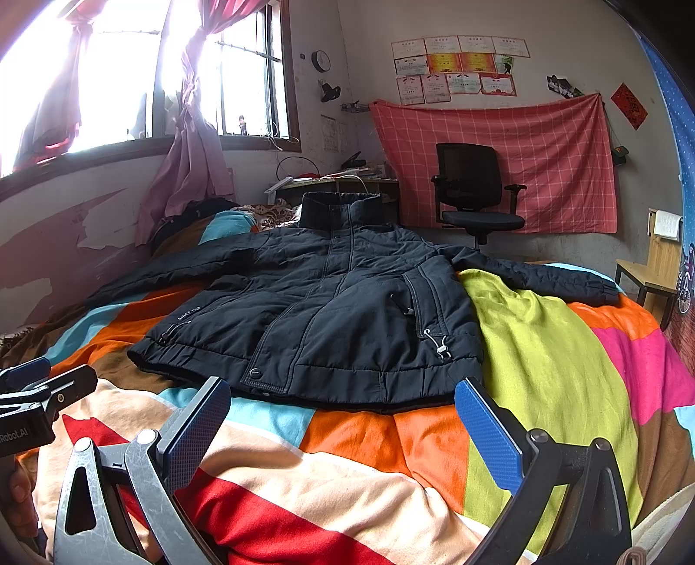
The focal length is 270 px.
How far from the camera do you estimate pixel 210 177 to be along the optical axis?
2.747ft

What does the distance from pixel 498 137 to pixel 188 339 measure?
2.082m

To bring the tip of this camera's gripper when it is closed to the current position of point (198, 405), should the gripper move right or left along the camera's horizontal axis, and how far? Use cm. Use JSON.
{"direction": "left", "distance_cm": 5.4}

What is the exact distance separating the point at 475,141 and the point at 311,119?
1.148m

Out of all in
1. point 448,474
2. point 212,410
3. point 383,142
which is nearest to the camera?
point 212,410

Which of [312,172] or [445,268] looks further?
[312,172]

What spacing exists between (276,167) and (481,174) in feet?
4.274

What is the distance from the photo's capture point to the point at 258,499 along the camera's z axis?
0.157 metres

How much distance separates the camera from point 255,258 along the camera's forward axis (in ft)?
2.074

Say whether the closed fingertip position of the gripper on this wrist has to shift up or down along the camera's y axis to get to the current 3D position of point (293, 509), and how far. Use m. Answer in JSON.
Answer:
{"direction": "down", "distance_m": 0.117}

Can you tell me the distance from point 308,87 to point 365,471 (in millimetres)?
1935

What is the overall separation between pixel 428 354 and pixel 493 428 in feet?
0.723

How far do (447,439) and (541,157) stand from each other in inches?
80.46

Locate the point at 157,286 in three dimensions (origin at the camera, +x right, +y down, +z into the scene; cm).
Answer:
(-40.4, -3.3, 48.0)

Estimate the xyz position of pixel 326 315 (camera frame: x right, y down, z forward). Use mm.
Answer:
(-23, 19, 356)

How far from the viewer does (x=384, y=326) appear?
326mm

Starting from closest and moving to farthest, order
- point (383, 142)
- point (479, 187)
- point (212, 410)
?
point (212, 410)
point (479, 187)
point (383, 142)

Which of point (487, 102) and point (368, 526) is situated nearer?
point (368, 526)

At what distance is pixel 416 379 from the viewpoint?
272 millimetres

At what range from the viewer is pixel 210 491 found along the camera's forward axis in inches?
6.13

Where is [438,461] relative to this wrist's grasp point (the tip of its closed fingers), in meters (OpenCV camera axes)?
(0.082, 0.104, 0.063)

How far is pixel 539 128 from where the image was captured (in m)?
1.204

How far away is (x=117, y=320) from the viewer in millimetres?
400

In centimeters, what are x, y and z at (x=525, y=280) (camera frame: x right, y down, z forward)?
(37.5, -4.3, 45.5)

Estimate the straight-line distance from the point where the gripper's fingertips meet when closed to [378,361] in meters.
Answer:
0.177

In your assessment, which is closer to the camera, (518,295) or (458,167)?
(518,295)

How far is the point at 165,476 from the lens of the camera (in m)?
0.052
